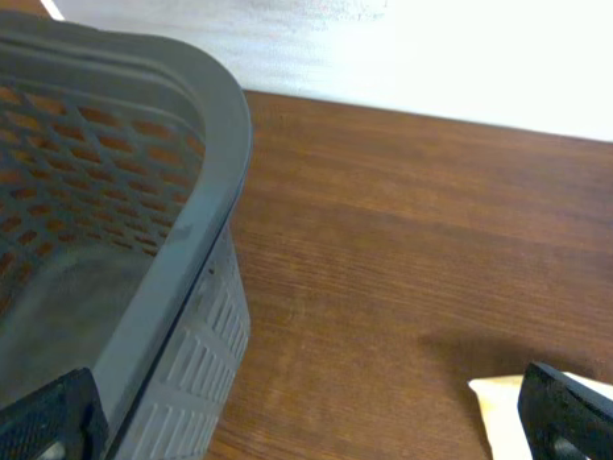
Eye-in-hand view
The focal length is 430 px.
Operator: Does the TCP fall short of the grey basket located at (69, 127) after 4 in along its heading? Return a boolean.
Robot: True
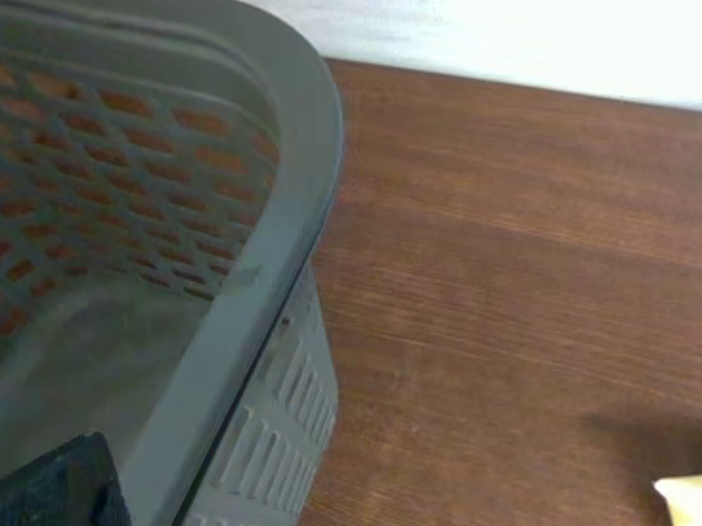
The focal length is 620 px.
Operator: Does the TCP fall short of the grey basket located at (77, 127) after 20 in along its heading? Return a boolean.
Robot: False
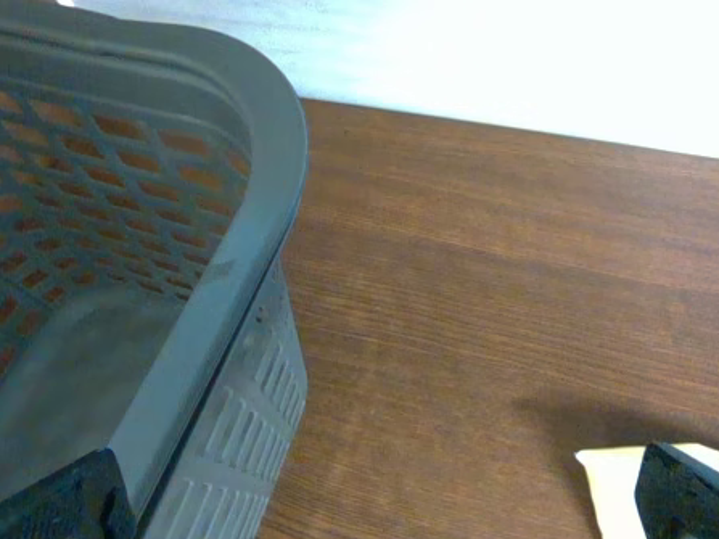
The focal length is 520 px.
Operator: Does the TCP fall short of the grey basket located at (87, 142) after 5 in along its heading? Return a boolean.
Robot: True
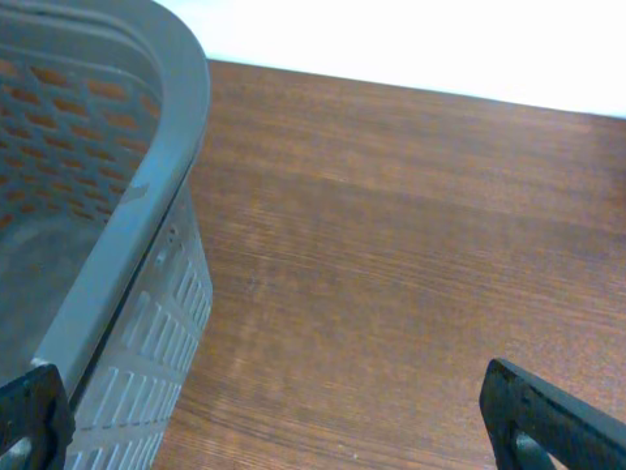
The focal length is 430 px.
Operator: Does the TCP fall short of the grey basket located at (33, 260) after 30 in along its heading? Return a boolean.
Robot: False
